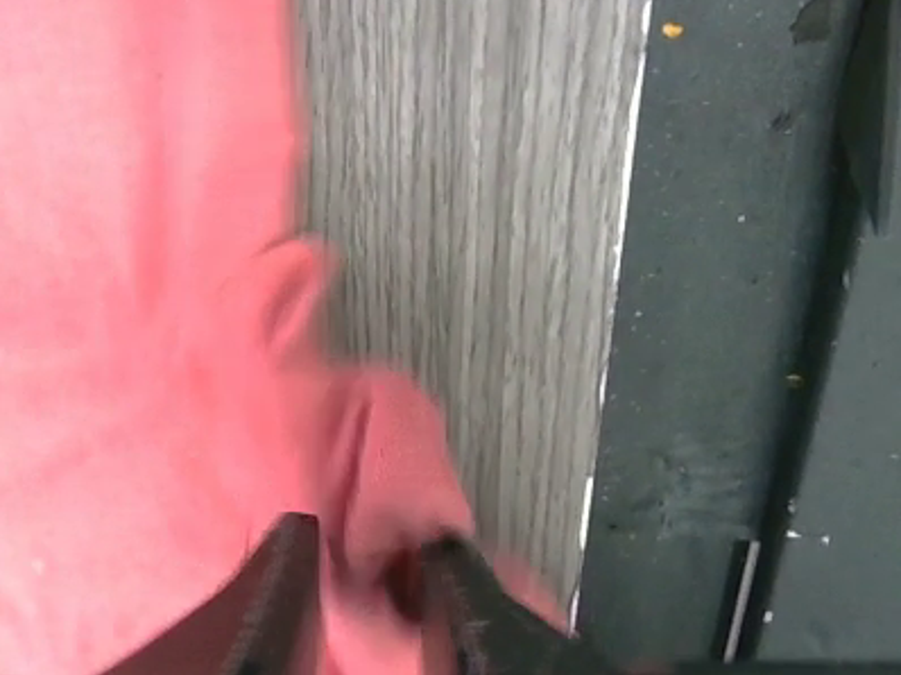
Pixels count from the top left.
Can you confirm the cloth at pixel (1, 381) lies to the right of the end effector?

no

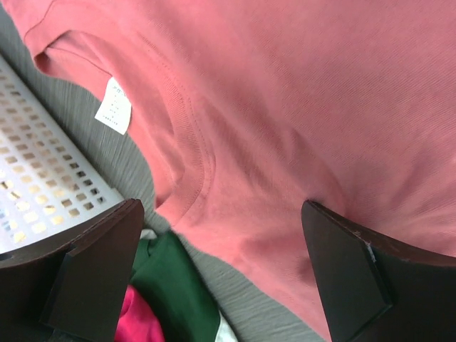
Can you confirm the cloth at pixel (273, 105) lies to the right of the end effector?

yes

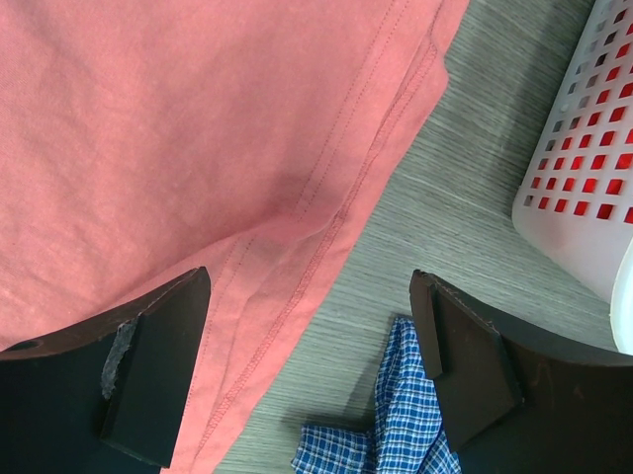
Can you confirm the blue checked cloth at pixel (406, 443) lies to the right of the end effector?

yes

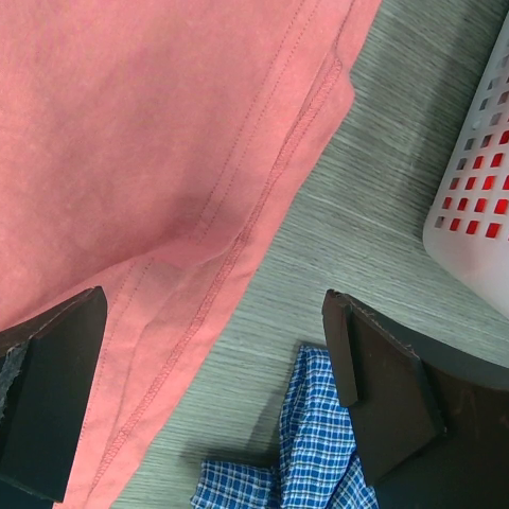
Can you confirm the blue checked cloth at pixel (317, 474) lies to the right of the end effector?

yes

